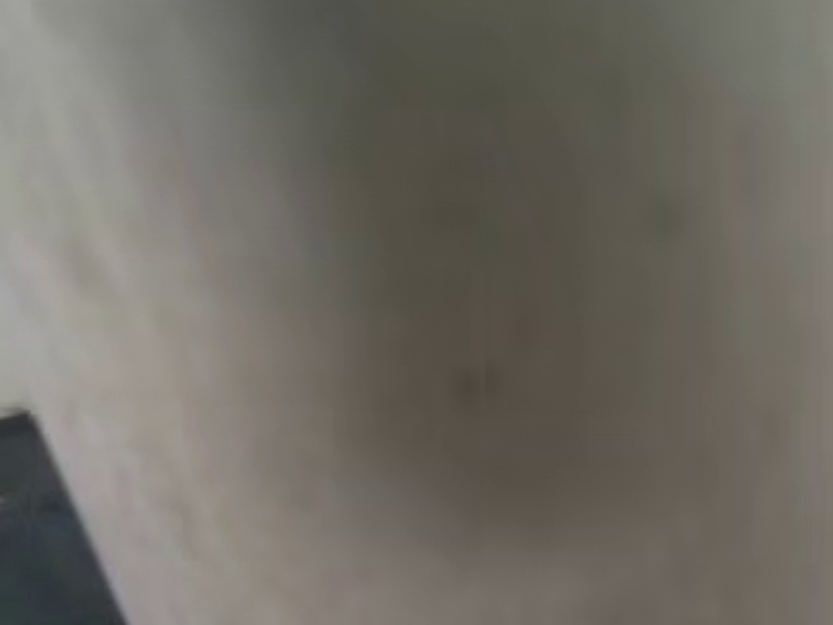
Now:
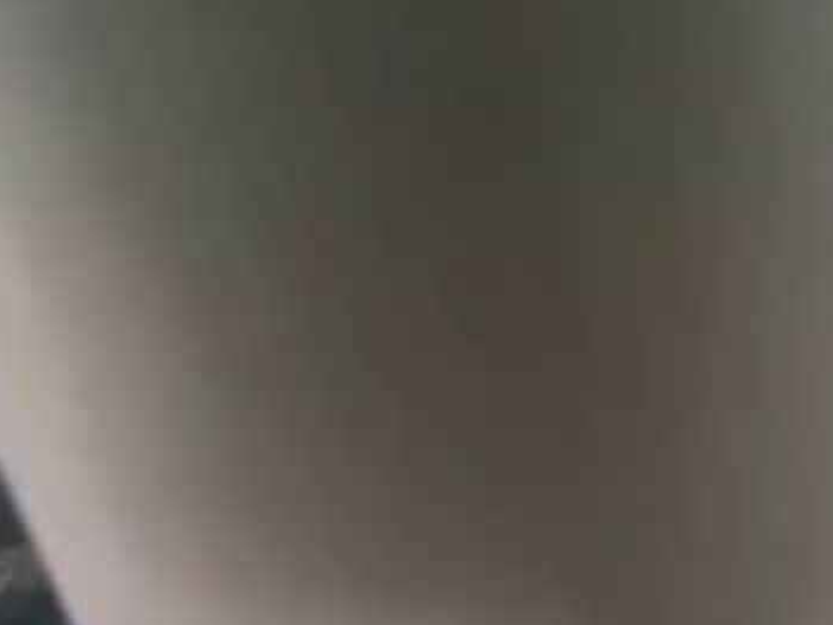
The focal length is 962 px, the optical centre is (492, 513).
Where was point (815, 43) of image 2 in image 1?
out of view
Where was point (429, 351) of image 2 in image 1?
out of view
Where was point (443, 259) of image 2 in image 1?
out of view
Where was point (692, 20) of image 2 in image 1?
out of view
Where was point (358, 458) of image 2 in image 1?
out of view
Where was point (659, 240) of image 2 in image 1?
out of view
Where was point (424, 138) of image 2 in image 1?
out of view
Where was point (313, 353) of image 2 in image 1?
out of view
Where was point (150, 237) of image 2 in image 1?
out of view
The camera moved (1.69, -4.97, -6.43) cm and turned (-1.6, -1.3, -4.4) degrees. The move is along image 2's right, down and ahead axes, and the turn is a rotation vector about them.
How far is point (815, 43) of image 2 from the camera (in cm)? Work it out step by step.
Same point in image 1: out of view, so can't triangulate
Depth by eye ≈ 4.2 cm
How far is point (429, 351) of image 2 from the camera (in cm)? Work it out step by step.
Same point in image 1: out of view, so can't triangulate
Depth by eye ≈ 4.5 cm
